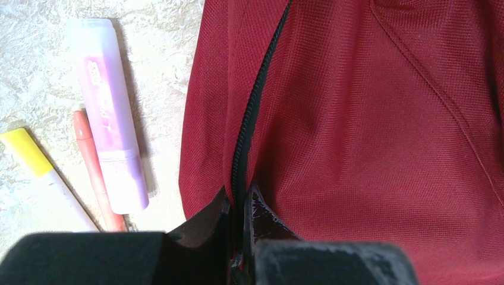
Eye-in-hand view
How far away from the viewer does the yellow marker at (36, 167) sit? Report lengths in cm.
Roughly 15.7 centimetres.
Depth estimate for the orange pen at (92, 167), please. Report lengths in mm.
The depth is 160 millimetres.
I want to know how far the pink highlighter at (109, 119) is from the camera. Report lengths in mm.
Close to 145 millimetres.
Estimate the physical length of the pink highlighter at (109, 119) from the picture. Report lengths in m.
Around 0.116 metres long.
